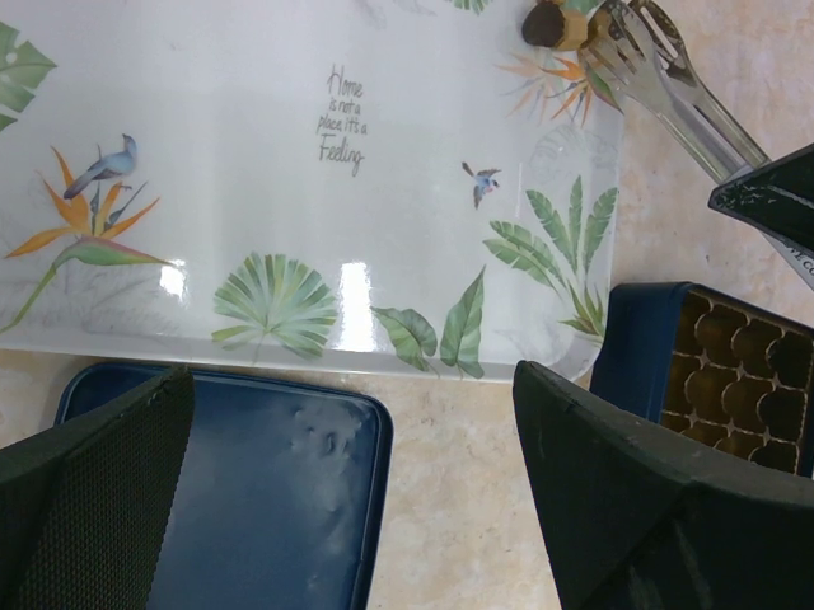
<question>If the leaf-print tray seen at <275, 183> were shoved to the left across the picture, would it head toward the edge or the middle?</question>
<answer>the edge</answer>
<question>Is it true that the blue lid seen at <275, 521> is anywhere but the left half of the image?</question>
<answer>no</answer>
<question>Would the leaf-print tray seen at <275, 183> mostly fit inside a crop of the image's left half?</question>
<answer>yes</answer>
